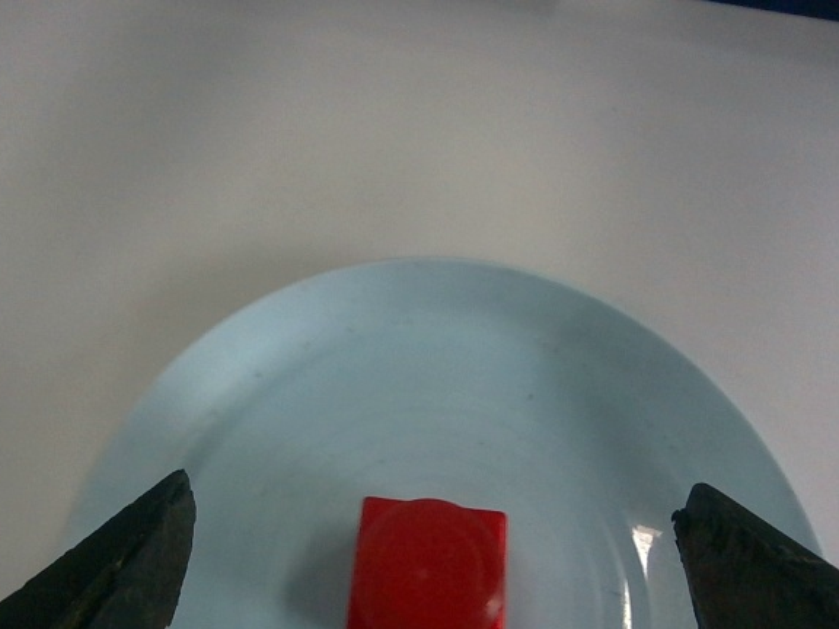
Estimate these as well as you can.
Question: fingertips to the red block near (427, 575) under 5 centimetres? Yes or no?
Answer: Yes.

